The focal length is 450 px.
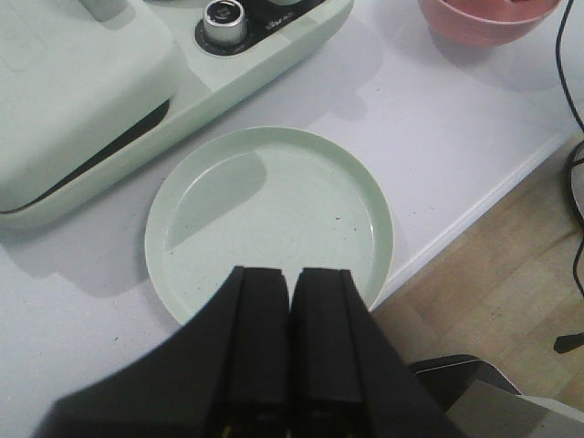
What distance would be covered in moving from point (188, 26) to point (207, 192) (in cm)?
13.6

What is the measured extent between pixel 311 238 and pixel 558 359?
103.4cm

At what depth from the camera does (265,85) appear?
0.418 m

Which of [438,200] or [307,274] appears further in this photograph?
[438,200]

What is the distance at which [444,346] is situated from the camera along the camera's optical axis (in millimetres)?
1090

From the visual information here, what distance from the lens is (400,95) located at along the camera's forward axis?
0.421 meters

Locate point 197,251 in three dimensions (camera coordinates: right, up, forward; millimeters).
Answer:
(-72, -40, 339)

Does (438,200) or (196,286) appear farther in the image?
(438,200)

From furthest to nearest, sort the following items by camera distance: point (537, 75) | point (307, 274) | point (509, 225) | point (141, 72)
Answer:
1. point (509, 225)
2. point (537, 75)
3. point (141, 72)
4. point (307, 274)

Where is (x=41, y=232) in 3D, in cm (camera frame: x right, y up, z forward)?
(-19.3, -2.6, 34.7)

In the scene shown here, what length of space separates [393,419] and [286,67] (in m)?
0.359

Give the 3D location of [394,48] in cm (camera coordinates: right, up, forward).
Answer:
(10.1, 14.9, 44.7)

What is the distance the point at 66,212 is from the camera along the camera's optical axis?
1.055 feet

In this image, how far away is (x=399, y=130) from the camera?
1.320ft

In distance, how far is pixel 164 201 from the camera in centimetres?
34.4

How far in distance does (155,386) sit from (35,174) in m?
0.250

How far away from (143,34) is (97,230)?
6.09 inches

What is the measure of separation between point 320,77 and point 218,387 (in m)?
0.388

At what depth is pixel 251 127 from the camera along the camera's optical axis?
0.396 metres

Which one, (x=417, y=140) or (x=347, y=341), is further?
(x=417, y=140)

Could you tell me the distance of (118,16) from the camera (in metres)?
0.289

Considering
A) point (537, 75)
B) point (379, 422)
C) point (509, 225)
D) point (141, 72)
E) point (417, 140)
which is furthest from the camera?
point (509, 225)

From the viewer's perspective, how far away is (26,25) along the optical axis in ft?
0.956
